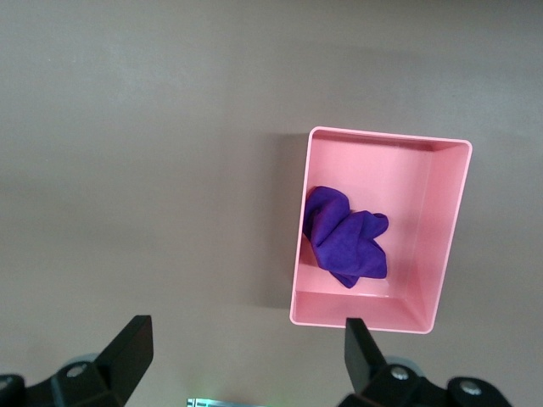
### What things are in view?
A bin, a cloth, gripper fingers and part of a shiny teal object

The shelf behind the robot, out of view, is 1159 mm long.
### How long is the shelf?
The shelf is 1159 mm long.

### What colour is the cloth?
The cloth is purple.

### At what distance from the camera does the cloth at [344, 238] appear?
It's about 21.7 inches away.

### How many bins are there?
One bin

